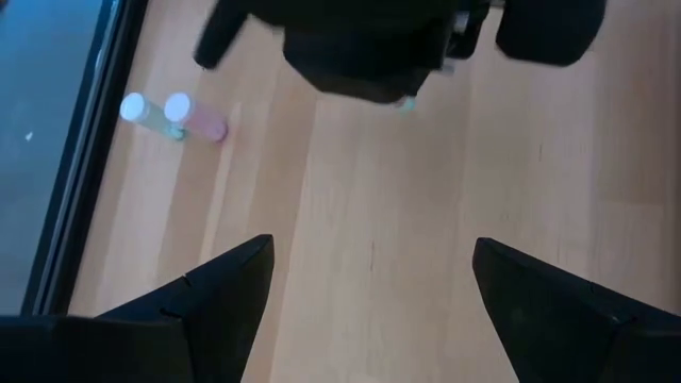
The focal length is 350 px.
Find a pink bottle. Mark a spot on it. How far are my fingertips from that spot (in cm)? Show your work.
Where the fingertips would meet: pixel (375, 255), depth ≈ 11.0 cm
Pink bottle: pixel (185, 112), depth ≈ 29.6 cm
Forward = object depth - fingertip depth = 29.6 - 11.0 = 18.6 cm
Right of the fingertips ≈ -14.6 cm
Down from the fingertips ≈ -9.1 cm
Straight-line distance = sqrt(forward^2 + right^2 + down^2) = sqrt(18.6^2 + (-14.6)^2 + (-9.1)^2) = 25.3 cm
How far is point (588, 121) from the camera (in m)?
0.271
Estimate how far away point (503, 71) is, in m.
0.295
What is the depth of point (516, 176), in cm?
27.8
